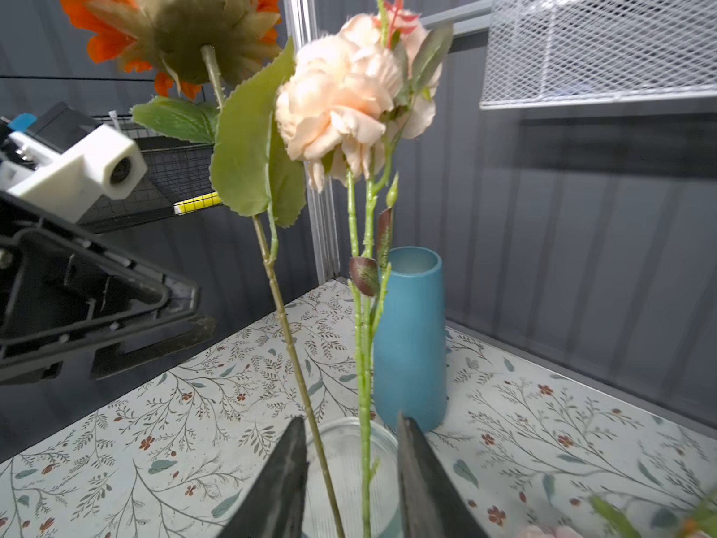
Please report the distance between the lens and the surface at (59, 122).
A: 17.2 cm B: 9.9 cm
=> A: 17.2 cm
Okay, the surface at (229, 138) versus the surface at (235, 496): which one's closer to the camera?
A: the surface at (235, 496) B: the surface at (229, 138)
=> B: the surface at (229, 138)
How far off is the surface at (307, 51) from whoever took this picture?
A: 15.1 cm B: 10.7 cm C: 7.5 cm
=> A: 15.1 cm
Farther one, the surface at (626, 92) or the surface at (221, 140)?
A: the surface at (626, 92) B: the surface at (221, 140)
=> A: the surface at (626, 92)
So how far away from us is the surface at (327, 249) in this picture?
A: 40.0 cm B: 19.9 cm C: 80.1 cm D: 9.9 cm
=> C: 80.1 cm
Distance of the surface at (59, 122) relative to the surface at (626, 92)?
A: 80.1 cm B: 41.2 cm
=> B: 41.2 cm
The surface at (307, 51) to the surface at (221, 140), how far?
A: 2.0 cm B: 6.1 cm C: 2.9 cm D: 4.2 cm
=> B: 6.1 cm
